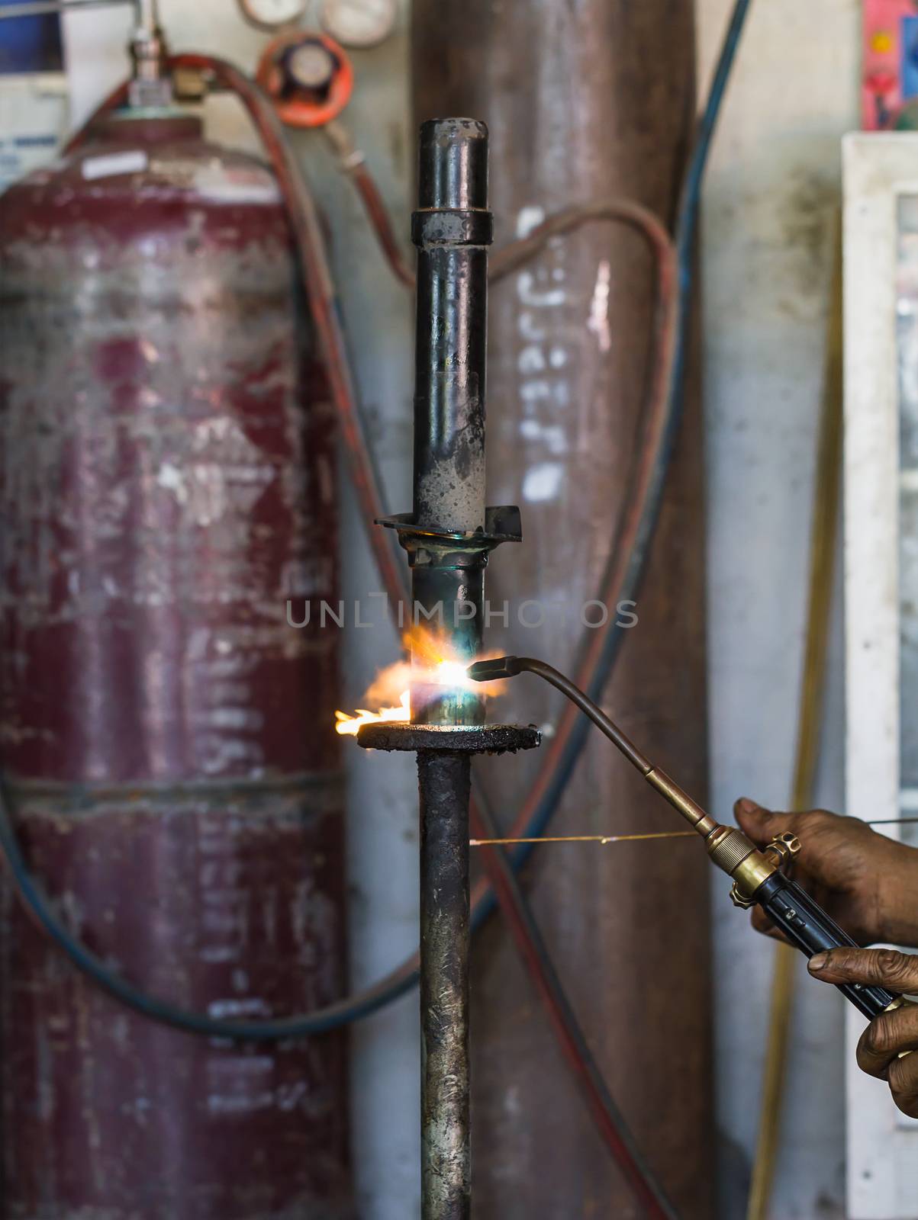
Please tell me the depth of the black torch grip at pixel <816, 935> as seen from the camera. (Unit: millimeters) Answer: ~1360 millimeters.
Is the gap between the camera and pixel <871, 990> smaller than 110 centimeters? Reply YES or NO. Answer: NO.
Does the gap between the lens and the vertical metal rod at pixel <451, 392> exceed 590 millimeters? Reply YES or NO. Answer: YES.
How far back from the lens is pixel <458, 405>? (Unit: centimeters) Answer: ~133.4 centimeters.
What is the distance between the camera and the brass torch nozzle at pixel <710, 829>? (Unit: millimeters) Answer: ~1368 millimeters.
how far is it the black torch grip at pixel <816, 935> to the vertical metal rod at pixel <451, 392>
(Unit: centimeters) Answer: ~41.6 centimeters.
